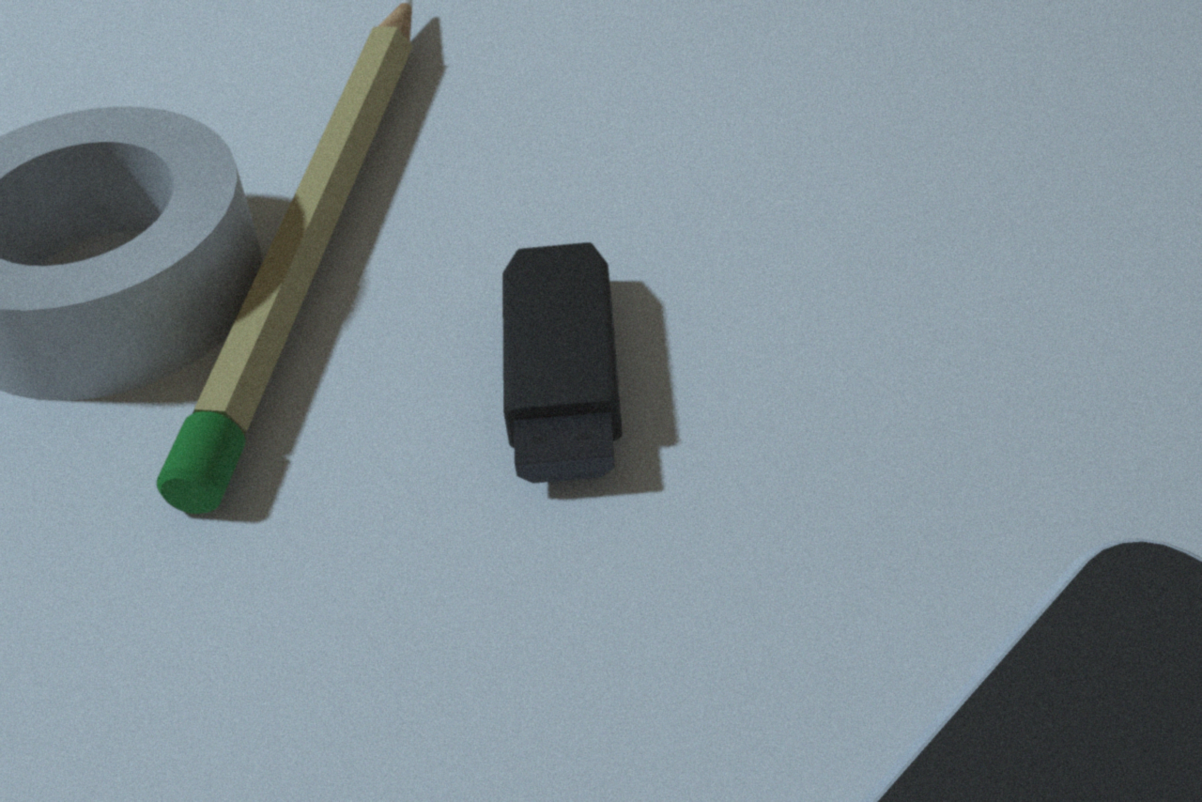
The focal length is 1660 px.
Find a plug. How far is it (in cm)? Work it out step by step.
Position in the image: (560, 363)
Edge pixels: (503, 367), (616, 358)
Size in the image = sqrt((616 - 503)**2 + (367 - 358)**2) = 113 px
Physical size ~ 1.7 cm
Distance = focal length * physical size / size in the image = 1660 * 1.7 / 113 = 25.0 cm
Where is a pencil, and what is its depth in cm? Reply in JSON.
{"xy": [284, 279], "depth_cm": 26.3}
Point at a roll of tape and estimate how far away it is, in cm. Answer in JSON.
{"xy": [130, 287], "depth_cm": 24.9}
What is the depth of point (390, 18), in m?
0.318
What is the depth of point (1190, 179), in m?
0.277
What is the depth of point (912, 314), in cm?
25.9
